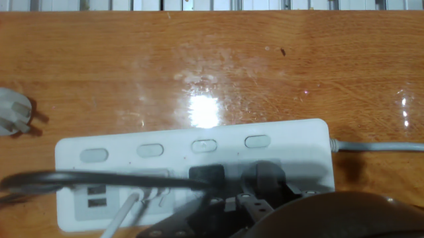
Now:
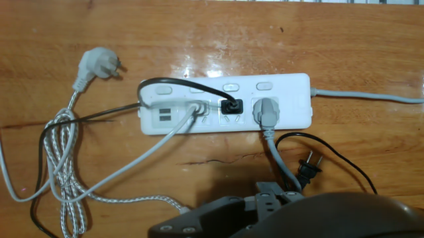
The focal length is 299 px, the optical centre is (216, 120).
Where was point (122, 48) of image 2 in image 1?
[40, 86]
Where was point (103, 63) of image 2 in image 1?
[2, 114]
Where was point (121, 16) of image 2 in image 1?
[40, 39]
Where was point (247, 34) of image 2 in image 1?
[231, 60]
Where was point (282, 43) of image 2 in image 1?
[285, 72]
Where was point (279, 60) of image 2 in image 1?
[282, 97]
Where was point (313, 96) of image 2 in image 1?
[334, 152]
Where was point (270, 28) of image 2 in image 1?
[266, 50]
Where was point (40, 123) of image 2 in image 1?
out of view
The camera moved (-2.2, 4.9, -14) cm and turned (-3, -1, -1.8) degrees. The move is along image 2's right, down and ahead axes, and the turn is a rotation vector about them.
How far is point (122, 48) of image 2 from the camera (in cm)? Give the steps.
Match in image 1: (40, 86)
Lens distortion: small
With the camera's turn undone = (40, 86) rotated by (3, 1, 1.8) degrees = (47, 65)
Shift in x = 47 − 122 = -75 px
Pixels from centre = 47 − 216 = -169 px
Depth = (focal length × move right − pixels from centre × move ahead) / shift = (299 × (-2.2) − (-169) × (-14)) / (-75) = (-657.8 − 2366) / (-75) = -3023.8 / (-75) = 40.3 cm
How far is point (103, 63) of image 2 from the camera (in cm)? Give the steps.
Match in image 1: (2, 114)
Lens distortion: small
With the camera's turn undone = (2, 114) rotated by (3, 1, 1.8) degrees = (10, 92)
Shift in x = 10 − 103 = -93 px
Pixels from centre = 10 − 216 = -206 px
Depth = (focal length × move right − pixels from centre × move ahead) / shift = (299 × (-2.2) − (-206) × (-14)) / (-93) = (-657.8 − 2884) / (-93) = -3541.8 / (-93) = 38.1 cm
